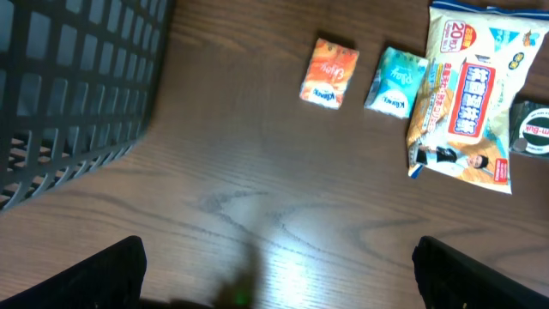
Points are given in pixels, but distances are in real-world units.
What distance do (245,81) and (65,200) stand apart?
315mm

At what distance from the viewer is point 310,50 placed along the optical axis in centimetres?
36.0

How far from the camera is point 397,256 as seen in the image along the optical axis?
390 millimetres

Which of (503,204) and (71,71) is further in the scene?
(503,204)

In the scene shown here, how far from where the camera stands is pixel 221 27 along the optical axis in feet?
1.185

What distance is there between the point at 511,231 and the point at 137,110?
0.514 m

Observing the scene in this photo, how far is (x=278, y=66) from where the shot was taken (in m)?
0.365

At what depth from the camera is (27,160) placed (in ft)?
0.580

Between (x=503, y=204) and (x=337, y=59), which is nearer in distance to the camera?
(x=337, y=59)

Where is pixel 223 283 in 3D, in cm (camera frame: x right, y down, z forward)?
(-7.8, 18.9, 40.7)

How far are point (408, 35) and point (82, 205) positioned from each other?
50.6 centimetres

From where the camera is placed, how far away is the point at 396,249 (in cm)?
38.9

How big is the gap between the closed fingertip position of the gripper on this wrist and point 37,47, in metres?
0.179

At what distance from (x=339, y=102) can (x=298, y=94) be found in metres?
0.056

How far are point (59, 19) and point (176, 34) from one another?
0.208 meters

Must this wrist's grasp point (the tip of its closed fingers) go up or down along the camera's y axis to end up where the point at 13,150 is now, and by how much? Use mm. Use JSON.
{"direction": "up", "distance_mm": 36}

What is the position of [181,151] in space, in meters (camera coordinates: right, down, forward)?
(-0.132, -0.005, 0.385)

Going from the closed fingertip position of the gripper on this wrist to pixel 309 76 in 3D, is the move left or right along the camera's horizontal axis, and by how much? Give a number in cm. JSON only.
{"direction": "right", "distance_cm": 4.0}

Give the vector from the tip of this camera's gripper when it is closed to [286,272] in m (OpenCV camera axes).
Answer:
(0.016, 0.135, 0.306)

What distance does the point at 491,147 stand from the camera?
329 millimetres

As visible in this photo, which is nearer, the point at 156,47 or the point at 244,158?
the point at 156,47

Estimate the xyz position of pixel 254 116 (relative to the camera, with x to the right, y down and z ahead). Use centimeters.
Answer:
(-3.0, -5.2, 37.5)

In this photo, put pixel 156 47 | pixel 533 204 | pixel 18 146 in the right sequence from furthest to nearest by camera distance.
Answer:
pixel 533 204, pixel 156 47, pixel 18 146

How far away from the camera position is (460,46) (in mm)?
316

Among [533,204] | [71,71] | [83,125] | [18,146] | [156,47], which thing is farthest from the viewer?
[533,204]

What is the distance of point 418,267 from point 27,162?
0.225 meters

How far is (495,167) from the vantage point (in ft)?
1.072
